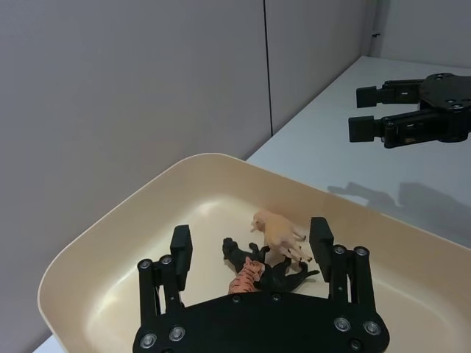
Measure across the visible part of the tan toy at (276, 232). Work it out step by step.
Physical span: about 8.4 cm
Opposite edges: (256, 213), (308, 261)
Apparent span = sqrt((308 - 256)^2 + (261 - 213)^2) = 71 px
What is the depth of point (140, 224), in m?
0.345
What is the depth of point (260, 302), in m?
0.120
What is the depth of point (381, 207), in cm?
39.0
